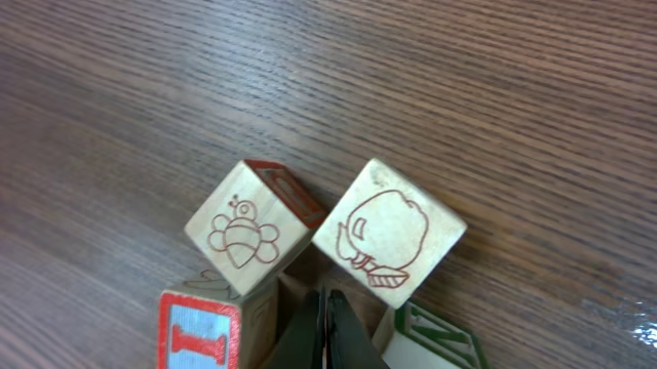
[request] Which is nearer in depth, point (86, 155) or point (469, 108)? Return JSON.
[reply] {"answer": "point (469, 108)"}
[request] Give the depth of point (281, 94) relative to the camera. Answer in cm. Return JSON.
[reply] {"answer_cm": 12.6}
[request] Need to know the nearer one: point (84, 105) or point (448, 54). Return JSON.
[reply] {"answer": "point (448, 54)"}
[request] depth of point (327, 90)
Answer in cm. Return JSON.
[reply] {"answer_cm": 12.1}
[request] What's the camera depth reading for point (331, 126) (cm)? Return JSON.
[reply] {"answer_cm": 12.1}
